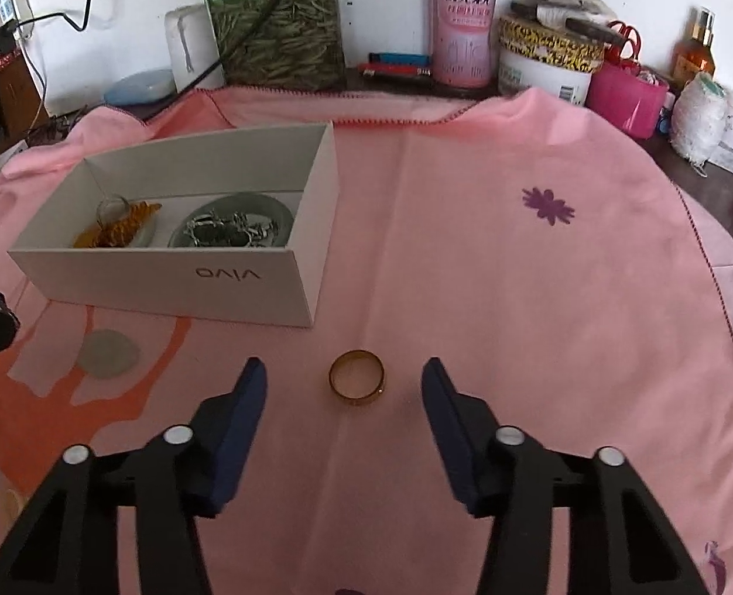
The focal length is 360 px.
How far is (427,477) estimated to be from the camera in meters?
0.112

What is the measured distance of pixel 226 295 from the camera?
0.137 m

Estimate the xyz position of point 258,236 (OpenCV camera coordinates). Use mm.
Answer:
(-54, -31, 174)

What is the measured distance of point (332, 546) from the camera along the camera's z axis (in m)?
0.098

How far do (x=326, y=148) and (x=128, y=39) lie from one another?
1.539ft

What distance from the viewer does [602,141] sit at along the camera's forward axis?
0.707 feet

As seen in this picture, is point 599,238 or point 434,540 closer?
point 434,540

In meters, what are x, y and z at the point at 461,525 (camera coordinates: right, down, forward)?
(0.033, 0.077, 0.100)

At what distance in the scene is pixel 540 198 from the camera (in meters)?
0.196

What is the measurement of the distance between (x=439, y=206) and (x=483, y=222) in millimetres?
26

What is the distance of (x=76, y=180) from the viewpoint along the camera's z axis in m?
0.178

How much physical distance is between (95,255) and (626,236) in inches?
11.13

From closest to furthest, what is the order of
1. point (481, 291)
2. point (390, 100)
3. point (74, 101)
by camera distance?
1. point (481, 291)
2. point (390, 100)
3. point (74, 101)

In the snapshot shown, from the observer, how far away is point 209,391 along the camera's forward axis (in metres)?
0.133

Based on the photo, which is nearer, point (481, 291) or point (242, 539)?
point (242, 539)

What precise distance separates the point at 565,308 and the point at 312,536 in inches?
5.55

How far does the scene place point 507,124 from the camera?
0.770 ft
